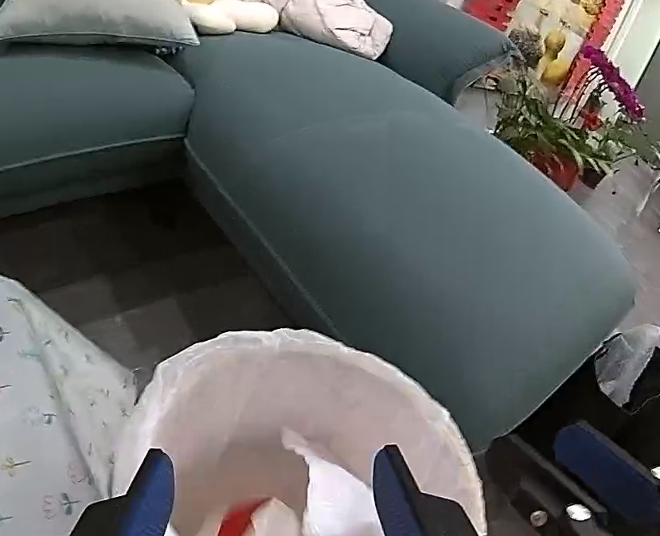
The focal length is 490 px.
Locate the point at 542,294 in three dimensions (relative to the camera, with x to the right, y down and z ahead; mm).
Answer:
(325, 32, 701)

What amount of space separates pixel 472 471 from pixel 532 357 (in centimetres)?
33.1

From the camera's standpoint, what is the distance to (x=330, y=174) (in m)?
0.721

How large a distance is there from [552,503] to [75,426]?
0.984ft

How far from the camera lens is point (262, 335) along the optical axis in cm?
35.4

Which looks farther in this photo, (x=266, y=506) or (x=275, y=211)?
(x=275, y=211)

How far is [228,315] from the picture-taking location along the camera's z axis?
100.5 cm

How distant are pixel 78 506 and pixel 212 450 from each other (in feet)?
0.517

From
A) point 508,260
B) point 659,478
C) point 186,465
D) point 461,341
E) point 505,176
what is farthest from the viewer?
point 505,176

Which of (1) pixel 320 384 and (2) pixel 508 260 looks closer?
(1) pixel 320 384

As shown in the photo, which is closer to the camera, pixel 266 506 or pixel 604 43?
pixel 266 506

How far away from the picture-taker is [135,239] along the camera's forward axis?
1.074 m

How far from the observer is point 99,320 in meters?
0.883

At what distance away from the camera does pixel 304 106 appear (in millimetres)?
873

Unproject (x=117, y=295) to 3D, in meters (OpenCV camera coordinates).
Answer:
(-0.436, 0.049, 0.945)

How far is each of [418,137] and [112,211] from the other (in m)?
0.730

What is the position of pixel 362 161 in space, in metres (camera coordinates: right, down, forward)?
(0.053, -0.168, 0.763)

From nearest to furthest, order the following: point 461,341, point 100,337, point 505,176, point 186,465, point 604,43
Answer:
point 186,465 → point 461,341 → point 100,337 → point 505,176 → point 604,43

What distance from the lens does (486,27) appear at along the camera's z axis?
1.363 m

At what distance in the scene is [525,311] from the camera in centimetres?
65.3

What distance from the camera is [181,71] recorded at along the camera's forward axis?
937 millimetres

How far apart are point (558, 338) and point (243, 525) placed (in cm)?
53.1

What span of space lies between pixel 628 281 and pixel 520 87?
0.987 m
